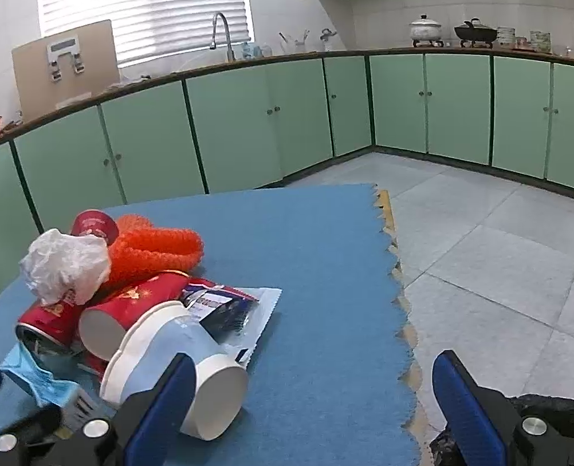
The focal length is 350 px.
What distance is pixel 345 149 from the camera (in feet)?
7.84

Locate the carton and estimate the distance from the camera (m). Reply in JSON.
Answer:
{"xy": [38, 379], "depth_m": 0.185}

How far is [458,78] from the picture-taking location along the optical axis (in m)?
1.79

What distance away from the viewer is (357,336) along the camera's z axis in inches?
9.57

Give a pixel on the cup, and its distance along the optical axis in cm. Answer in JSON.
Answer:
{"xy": [221, 398], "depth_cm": 17.5}

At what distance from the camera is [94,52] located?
142.1 cm

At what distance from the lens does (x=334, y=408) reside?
19.3 centimetres

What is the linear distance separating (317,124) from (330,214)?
6.083 feet

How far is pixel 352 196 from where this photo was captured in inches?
18.73

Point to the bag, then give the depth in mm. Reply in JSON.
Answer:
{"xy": [65, 264], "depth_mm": 220}

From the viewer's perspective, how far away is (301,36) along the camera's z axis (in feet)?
8.08

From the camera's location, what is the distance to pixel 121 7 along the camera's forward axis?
1658 millimetres

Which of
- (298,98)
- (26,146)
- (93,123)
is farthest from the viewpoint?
(298,98)

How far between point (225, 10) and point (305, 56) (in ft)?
2.40

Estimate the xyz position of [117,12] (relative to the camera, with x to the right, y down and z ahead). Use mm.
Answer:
(-1052, -1355, 1656)

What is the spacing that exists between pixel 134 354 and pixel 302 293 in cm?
15.5

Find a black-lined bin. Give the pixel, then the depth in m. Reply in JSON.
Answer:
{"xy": [566, 414], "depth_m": 0.299}

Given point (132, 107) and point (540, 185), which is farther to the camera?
point (540, 185)

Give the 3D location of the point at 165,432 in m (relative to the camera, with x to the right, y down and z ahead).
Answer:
(-0.036, 0.056, 0.085)

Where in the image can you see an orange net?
(160,248)

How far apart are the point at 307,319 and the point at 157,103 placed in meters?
1.58

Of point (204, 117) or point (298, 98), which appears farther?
point (298, 98)
